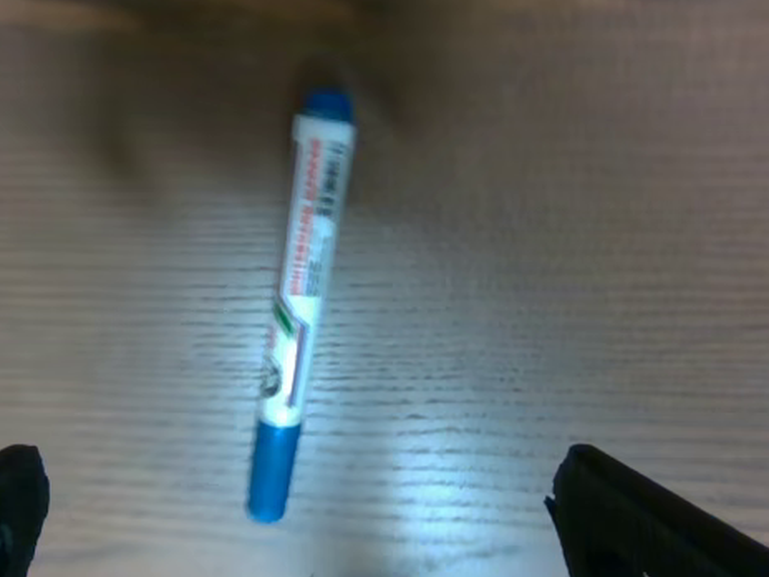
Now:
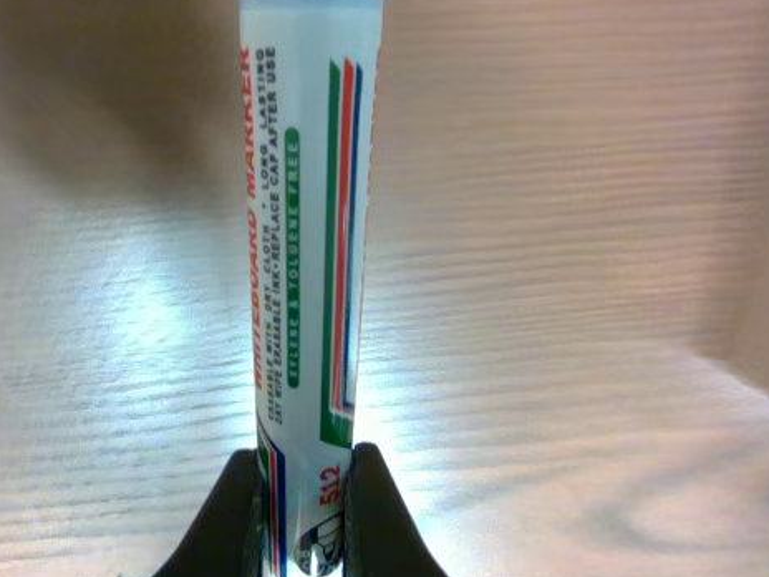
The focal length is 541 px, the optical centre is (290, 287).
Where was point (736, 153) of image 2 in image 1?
out of view
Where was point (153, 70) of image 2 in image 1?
[447, 74]
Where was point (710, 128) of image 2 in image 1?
out of view
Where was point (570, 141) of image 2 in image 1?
out of view
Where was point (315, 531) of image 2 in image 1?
moved
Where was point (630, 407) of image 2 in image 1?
out of view
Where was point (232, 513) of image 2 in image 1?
on the gripper
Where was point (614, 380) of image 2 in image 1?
out of view
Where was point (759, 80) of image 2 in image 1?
out of view
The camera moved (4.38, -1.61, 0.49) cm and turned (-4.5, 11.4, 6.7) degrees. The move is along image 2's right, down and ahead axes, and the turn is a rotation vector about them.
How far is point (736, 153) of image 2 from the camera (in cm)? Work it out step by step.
In image 1: out of view, so can't triangulate
Estimated depth ≈ 19.1 cm
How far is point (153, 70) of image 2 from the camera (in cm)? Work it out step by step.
In image 1: (447, 74)
Lens distortion: small
Without the rotation = (447, 74) rotated by (4.5, -11.4, -6.7) degrees = (311, 20)
Parallax in x = 311 - 153 = 158 px
Pixels from centre = 311 - 290 = 21 px
Depth = (focal length × move right - pixels from centre × move ahead) / parallax = (541 × 4.38 - 21 × 0.49) / 158 = (2369.58 - 10.29) / 158 = 2359.29 / 158 = 14.9 cm
